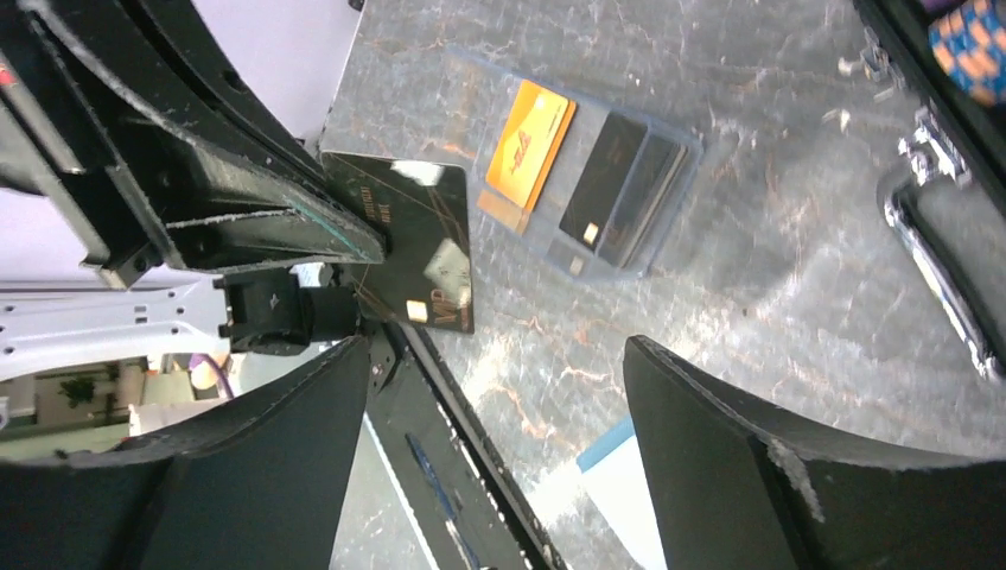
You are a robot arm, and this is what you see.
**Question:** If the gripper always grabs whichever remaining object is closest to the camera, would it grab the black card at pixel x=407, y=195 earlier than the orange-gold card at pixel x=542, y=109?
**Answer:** yes

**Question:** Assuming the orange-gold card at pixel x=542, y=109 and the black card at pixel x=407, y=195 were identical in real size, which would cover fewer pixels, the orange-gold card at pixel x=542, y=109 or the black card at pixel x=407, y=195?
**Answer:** the orange-gold card

